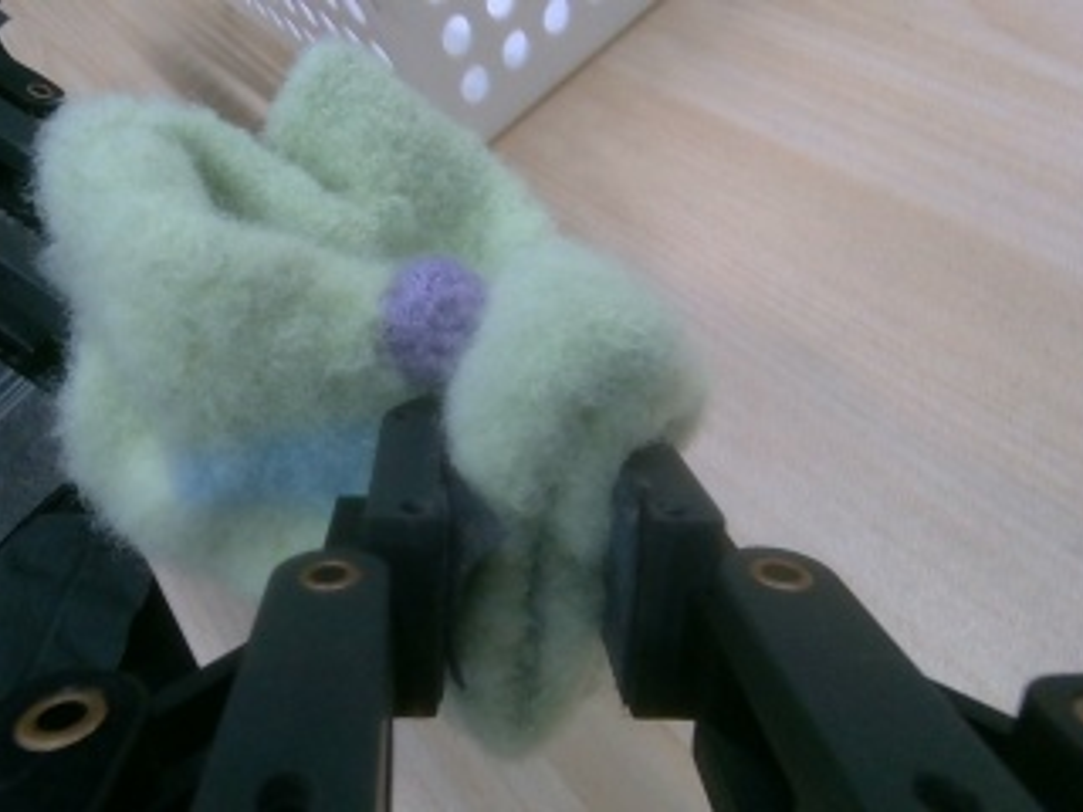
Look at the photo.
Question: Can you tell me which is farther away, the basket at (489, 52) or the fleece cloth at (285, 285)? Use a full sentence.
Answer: Out of the basket at (489, 52) and the fleece cloth at (285, 285), the one further from the camera is the basket.

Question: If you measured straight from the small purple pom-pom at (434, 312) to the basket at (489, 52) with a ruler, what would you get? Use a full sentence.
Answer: The 3D distance between the small purple pom-pom at (434, 312) and the basket at (489, 52) comes to 14.0 cm.

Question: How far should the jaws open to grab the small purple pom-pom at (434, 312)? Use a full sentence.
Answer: The true width of the small purple pom-pom at (434, 312) is 1.0 cm.

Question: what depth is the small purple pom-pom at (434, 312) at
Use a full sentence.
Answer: Looking through the camera, the small purple pom-pom at (434, 312) is about 8.4 cm away.

